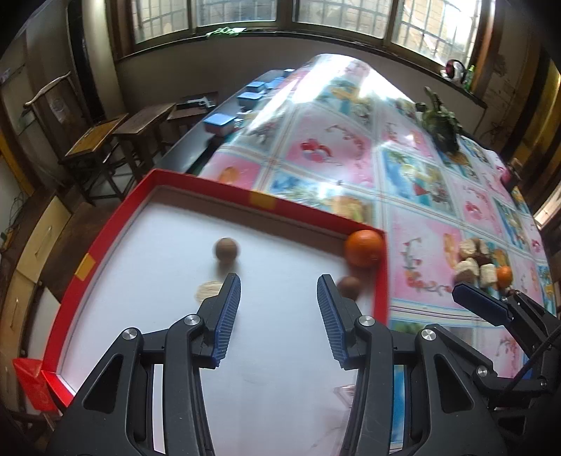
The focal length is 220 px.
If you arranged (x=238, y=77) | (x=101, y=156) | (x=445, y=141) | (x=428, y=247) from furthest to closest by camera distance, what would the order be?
(x=238, y=77) > (x=101, y=156) > (x=445, y=141) > (x=428, y=247)

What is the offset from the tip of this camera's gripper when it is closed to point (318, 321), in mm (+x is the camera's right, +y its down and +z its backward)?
(33, 40, -31)

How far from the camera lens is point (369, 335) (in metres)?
0.068

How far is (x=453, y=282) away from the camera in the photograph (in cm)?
18.9

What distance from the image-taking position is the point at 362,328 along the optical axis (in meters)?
0.072

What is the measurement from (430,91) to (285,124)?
0.373 metres

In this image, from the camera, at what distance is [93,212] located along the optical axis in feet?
1.964

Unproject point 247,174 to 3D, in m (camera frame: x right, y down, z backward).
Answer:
(-0.037, -0.066, -0.253)

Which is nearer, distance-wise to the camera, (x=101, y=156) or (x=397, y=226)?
(x=397, y=226)

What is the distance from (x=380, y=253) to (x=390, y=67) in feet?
4.184

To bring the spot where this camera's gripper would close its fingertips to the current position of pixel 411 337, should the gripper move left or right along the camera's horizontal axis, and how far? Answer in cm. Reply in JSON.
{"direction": "right", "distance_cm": 5.6}

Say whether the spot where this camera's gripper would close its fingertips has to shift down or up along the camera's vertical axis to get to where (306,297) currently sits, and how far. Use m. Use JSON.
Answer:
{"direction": "down", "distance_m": 0.022}

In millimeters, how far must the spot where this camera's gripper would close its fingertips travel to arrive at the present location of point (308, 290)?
56

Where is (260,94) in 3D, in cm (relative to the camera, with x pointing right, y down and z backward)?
(-3.2, -24.7, -34.0)

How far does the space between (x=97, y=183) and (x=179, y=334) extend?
72.97 inches

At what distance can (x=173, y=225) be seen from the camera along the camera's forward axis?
0.661ft

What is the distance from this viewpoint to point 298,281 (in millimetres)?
181

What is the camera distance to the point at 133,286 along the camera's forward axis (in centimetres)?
15.9

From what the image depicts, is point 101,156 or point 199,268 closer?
point 199,268

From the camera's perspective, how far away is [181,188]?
223mm

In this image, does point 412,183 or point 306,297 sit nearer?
point 306,297

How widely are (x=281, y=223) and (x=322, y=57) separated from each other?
1.605 ft

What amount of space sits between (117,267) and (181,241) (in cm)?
7.4

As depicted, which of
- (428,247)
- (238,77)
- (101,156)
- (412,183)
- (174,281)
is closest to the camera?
(174,281)

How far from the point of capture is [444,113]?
0.331 metres

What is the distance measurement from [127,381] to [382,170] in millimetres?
348

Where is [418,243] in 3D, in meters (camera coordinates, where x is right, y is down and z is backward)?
(0.167, 0.017, -0.218)
